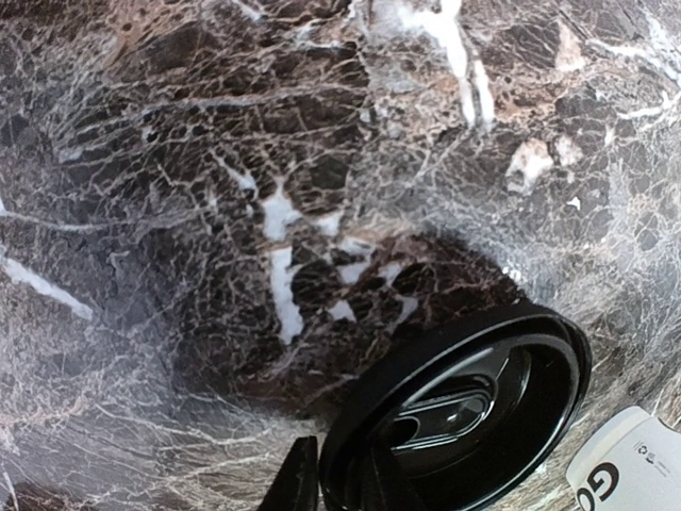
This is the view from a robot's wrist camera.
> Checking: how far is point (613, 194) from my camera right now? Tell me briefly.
I'd say 9.3 cm.
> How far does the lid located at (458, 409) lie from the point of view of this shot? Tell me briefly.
Close to 10.6 cm.
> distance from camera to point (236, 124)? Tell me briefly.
The depth is 7.3 cm.
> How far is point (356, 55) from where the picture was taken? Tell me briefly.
Maybe 7.1 cm.
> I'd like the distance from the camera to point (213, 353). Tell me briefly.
That's 9.1 cm.
